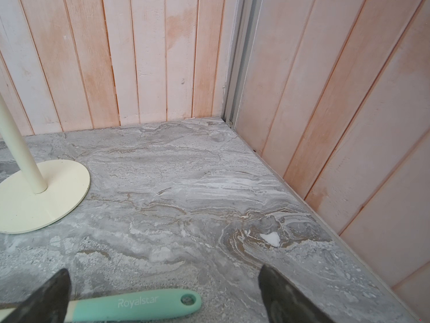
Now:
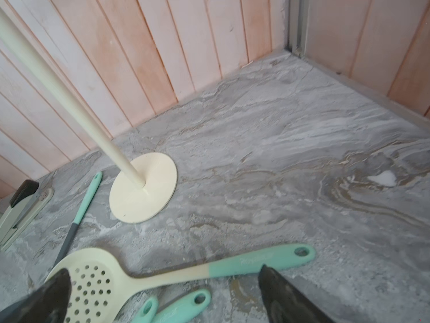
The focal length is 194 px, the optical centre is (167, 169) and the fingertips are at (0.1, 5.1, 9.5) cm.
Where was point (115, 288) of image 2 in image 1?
out of view
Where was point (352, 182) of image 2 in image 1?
[247, 236]
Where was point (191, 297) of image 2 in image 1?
out of view
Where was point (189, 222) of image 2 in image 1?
[79, 246]
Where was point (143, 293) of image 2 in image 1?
out of view
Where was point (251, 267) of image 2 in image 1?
[129, 312]
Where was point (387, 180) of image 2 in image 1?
[274, 240]
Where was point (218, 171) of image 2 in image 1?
[133, 197]
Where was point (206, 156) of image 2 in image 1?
[126, 179]
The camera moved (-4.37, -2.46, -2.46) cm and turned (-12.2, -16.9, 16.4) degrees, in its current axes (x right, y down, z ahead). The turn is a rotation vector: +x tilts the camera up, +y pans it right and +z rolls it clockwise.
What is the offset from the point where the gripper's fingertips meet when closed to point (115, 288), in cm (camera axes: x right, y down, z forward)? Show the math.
Match in image 1: out of view, so can't triangulate
Estimated depth ≈ 27.1 cm
Right of the camera ≈ -7.2 cm
Down from the camera ≈ 15.5 cm
Offset = (right, down, depth) - fingertips = (-7.2, 15.5, 27.1) - (0.1, 5.1, 9.5) = (-7.3, 10.4, 17.6) cm
Between the fingers? no
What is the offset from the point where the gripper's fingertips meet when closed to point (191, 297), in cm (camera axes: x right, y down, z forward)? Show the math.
Match in image 1: out of view, so can't triangulate
Estimated depth ≈ 21.8 cm
Right of the camera ≈ 2.7 cm
Down from the camera ≈ 13.5 cm
Offset = (right, down, depth) - fingertips = (2.7, 13.5, 21.8) - (0.1, 5.1, 9.5) = (2.6, 8.4, 12.3) cm
Between the fingers? no
